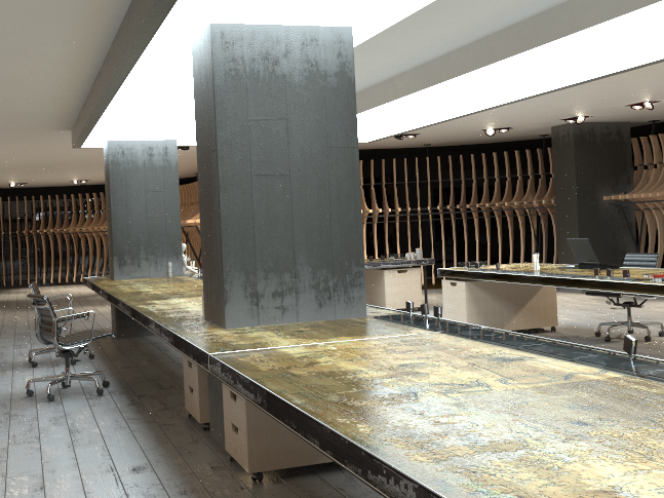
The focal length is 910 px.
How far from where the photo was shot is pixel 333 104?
218 inches

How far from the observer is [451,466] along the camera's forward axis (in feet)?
7.05

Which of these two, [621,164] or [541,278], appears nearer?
[541,278]

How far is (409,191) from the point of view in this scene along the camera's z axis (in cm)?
2130

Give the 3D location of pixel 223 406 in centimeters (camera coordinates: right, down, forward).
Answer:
(-65, 94, 551)

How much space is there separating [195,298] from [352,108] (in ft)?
9.69

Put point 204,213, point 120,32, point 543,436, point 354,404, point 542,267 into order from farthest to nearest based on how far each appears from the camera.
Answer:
1. point 542,267
2. point 120,32
3. point 204,213
4. point 354,404
5. point 543,436

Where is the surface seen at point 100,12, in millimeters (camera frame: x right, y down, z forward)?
(-1515, -1542, 5910)

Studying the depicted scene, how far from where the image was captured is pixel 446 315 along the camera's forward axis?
10259 mm

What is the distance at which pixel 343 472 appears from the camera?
16.0ft

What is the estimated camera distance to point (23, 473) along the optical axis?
5.22 metres

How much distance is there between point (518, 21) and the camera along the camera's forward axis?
6719mm

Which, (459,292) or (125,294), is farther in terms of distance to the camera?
(459,292)

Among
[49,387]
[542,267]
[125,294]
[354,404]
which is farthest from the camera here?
[542,267]

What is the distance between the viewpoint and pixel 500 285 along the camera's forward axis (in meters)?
9.93

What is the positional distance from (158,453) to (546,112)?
9127mm

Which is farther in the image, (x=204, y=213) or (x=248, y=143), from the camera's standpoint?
(x=204, y=213)

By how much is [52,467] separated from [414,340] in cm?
235

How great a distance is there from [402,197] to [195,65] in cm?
1615

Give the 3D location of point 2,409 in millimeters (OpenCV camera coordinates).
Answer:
(-2587, 1255, 7239)

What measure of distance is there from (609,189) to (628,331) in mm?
5952

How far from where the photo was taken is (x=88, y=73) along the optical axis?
319 inches

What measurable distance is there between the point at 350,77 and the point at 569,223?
33.1 feet
